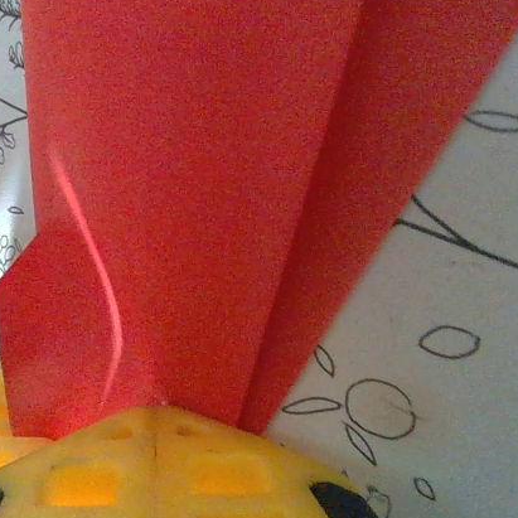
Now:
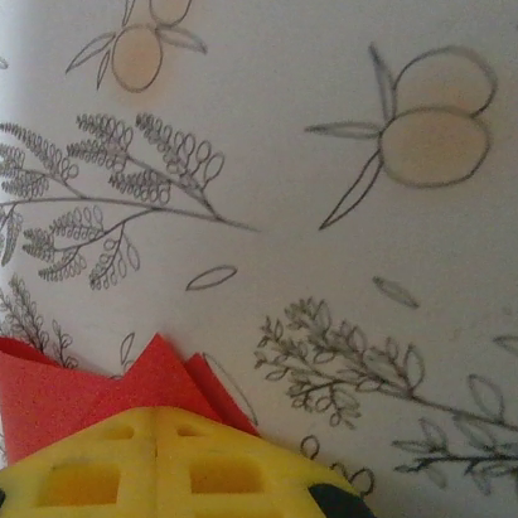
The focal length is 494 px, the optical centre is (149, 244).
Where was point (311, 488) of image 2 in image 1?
on the gripper
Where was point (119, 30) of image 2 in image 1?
out of view
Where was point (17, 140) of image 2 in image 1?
out of view
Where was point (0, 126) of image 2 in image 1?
out of view
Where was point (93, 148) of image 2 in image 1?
out of view
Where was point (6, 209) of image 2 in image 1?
out of view
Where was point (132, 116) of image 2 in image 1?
out of view
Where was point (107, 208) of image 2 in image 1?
out of view
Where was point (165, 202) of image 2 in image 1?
out of view
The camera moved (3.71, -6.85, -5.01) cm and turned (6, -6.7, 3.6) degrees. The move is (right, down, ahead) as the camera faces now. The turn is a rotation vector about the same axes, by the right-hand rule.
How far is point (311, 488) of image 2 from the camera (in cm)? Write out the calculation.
Same point in image 1: it moves with the camera, so can't triangulate
Depth ≈ 6.2 cm
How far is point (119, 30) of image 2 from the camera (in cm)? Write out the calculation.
Same point in image 1: out of view, so can't triangulate
Depth ≈ 8.4 cm
